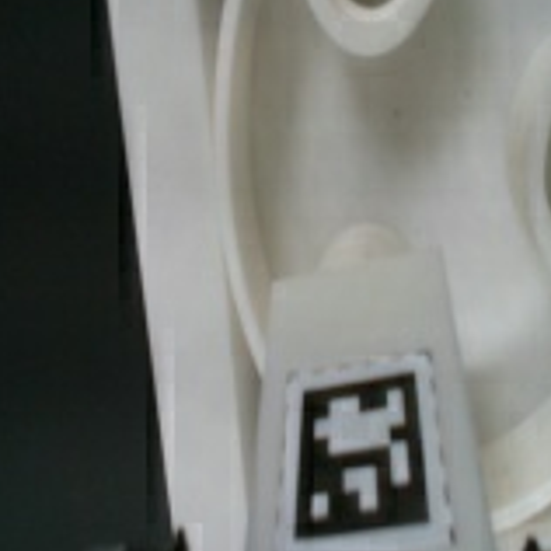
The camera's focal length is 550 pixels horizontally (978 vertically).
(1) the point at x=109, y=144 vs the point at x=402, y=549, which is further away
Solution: the point at x=109, y=144
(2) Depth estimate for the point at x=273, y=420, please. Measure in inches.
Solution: 3.8 in
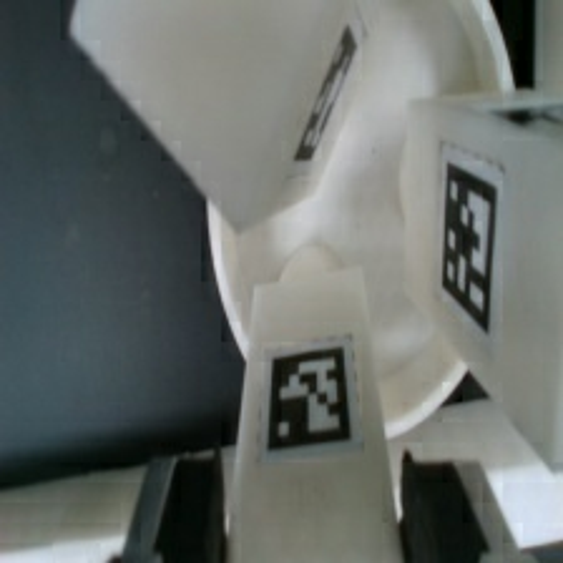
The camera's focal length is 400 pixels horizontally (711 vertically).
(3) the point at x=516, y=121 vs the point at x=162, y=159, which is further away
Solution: the point at x=162, y=159
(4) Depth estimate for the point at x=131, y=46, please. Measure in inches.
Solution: 2.6 in
